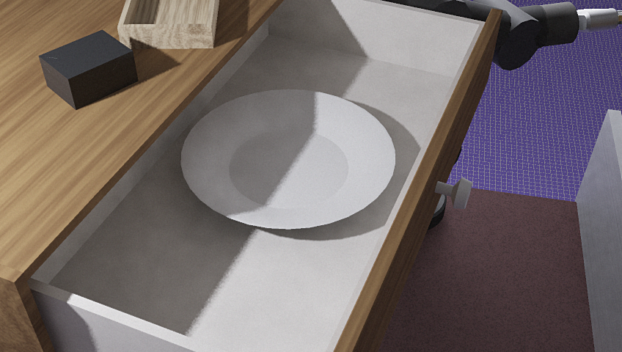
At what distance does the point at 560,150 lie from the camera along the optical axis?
265.2 centimetres

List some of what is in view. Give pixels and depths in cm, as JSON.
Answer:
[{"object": "plate", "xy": [287, 159], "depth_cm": 69.9}]

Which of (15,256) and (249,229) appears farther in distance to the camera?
(249,229)

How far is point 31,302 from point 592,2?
3521 mm

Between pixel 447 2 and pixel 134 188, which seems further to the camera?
pixel 447 2

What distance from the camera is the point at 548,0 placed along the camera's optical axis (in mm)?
3504

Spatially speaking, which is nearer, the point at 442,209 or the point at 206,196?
the point at 206,196

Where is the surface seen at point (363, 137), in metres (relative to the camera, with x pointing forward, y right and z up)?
(0.710, 0.052, 0.038)

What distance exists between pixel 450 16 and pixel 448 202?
0.556 metres

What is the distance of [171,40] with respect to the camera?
0.661m

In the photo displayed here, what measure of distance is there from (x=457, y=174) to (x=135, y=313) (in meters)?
2.092

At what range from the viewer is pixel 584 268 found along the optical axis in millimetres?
1161

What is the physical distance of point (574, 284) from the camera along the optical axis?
1138mm

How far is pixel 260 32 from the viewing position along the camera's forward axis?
855 millimetres

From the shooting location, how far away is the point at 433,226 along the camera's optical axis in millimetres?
1219

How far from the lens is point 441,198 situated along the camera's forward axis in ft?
4.040

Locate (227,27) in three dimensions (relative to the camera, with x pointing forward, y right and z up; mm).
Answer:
(697, -82, 145)

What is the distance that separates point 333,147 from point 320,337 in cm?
22.4
